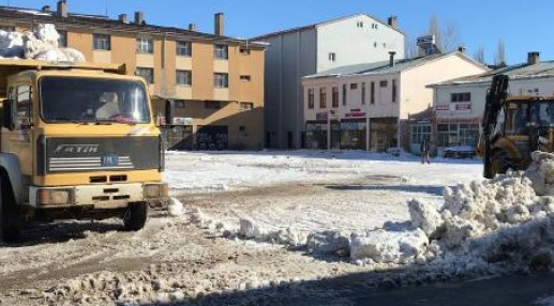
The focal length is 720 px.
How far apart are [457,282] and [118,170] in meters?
5.38

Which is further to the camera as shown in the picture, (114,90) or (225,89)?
(225,89)

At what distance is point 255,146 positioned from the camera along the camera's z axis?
75870 millimetres

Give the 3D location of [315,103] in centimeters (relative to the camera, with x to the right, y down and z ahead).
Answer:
(388, -501, 7269)

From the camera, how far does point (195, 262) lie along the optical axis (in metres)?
9.95

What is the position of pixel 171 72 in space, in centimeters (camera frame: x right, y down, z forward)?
(-1023, -789, 7097)

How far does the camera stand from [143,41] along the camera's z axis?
69849mm

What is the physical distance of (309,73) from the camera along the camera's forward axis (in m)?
75.7

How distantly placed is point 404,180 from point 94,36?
1891 inches

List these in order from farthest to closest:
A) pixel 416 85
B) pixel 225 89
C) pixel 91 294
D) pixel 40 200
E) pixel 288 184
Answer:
pixel 225 89
pixel 416 85
pixel 288 184
pixel 40 200
pixel 91 294

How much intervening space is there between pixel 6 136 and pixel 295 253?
505 cm

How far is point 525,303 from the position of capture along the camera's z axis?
7639mm

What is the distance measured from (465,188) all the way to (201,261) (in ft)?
14.5

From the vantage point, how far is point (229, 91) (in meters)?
73.9

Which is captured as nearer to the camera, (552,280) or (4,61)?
(552,280)

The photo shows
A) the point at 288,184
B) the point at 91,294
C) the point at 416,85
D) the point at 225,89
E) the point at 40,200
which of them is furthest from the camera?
the point at 225,89

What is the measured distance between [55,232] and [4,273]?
3.24 m

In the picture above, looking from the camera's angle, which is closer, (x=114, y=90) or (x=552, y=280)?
(x=552, y=280)

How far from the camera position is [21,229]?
38.8ft

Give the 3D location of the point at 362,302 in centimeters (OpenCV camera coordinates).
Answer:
(93, 162, 782)

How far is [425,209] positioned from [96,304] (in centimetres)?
512

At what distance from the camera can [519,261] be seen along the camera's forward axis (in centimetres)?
947

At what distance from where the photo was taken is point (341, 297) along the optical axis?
802 centimetres
